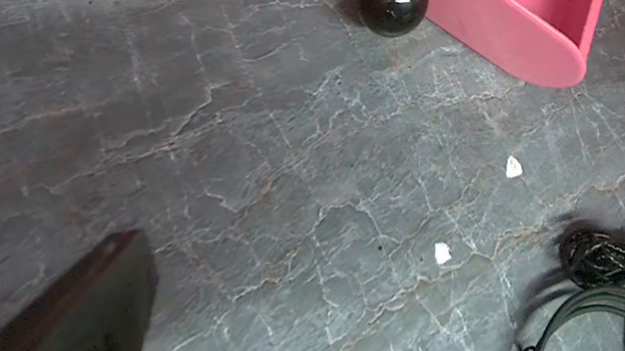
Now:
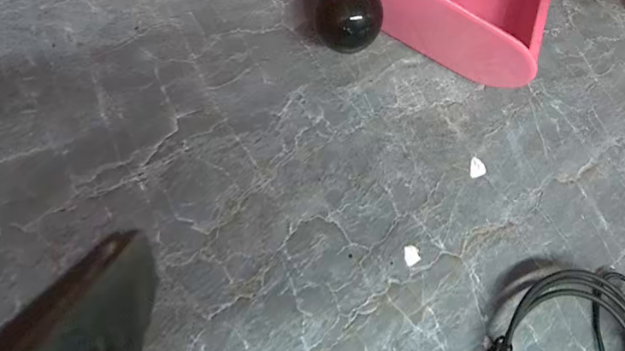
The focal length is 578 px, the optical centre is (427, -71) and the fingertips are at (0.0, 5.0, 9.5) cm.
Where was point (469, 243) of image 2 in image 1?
[502, 246]
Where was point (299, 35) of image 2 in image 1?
[339, 13]
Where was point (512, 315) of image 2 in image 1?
[545, 326]
